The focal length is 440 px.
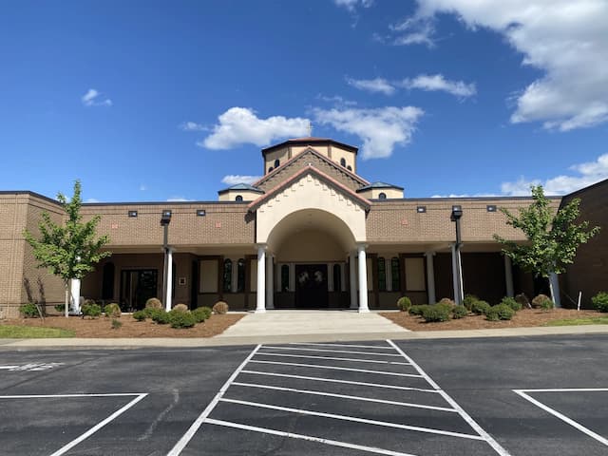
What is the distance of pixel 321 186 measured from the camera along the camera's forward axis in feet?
84.8

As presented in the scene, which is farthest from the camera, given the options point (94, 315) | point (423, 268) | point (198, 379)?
point (423, 268)

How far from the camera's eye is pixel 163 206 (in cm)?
2667

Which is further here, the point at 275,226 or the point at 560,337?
the point at 275,226

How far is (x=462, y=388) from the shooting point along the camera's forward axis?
8.35 m

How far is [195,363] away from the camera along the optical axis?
449 inches

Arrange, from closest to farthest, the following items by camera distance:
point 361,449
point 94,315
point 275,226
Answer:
point 361,449 < point 94,315 < point 275,226

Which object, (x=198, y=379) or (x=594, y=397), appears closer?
(x=594, y=397)

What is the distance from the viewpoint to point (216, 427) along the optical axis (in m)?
6.15

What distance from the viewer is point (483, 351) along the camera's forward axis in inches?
486

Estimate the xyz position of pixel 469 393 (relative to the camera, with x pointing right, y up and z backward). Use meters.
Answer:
(2.96, -2.96, -7.93)

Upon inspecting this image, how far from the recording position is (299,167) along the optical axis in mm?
36156

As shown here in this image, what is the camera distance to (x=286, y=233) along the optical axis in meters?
30.6

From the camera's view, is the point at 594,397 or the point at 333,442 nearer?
the point at 333,442

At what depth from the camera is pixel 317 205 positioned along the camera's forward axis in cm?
2575

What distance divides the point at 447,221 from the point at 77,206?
20623 millimetres

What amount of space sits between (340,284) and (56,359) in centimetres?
2240

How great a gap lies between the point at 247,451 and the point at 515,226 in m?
21.2

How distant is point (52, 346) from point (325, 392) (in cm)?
1106

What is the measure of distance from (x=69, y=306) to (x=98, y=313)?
5.22m

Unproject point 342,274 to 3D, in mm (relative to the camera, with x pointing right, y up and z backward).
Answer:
(2839, -3400, -32781)

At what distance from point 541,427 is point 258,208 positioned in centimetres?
2108

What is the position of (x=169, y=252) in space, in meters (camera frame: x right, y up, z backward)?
(-8.11, -1.46, -26.80)
